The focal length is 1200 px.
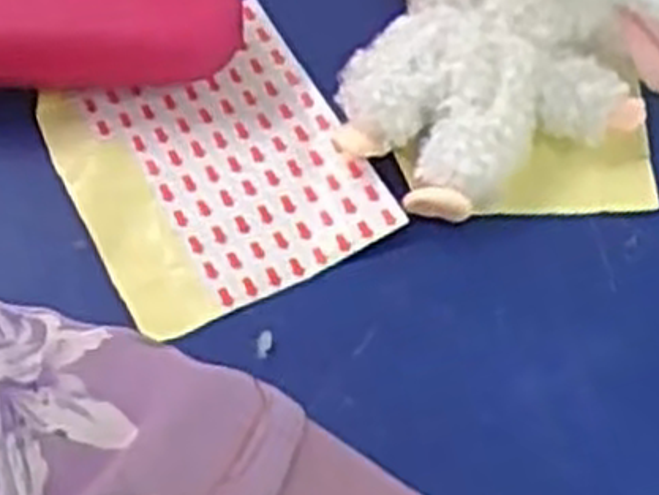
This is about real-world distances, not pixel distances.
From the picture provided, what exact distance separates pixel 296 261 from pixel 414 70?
0.077 meters

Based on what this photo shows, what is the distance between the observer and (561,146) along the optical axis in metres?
0.437

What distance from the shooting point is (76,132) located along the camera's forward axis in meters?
0.441

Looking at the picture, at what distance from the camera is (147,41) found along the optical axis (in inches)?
16.70

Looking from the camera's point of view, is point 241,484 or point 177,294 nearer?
point 241,484

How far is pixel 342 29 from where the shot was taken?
1.581 ft

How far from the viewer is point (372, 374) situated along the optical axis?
15.64 inches

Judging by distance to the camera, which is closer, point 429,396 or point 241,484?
point 241,484

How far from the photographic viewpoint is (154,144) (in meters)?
0.436

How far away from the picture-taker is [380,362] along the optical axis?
39.8 centimetres

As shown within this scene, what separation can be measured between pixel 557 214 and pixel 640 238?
0.095ft

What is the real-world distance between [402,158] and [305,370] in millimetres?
85

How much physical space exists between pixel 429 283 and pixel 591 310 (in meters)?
0.054

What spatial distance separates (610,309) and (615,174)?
5.4 cm

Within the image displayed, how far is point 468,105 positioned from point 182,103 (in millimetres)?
105

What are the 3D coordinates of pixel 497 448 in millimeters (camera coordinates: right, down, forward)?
(53, 65, 388)

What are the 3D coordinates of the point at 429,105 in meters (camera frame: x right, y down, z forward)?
(0.033, -0.048, 0.422)

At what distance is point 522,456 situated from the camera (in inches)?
15.25

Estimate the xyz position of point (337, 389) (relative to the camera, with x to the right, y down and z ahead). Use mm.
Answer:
(3, 47, 396)

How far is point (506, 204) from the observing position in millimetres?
429
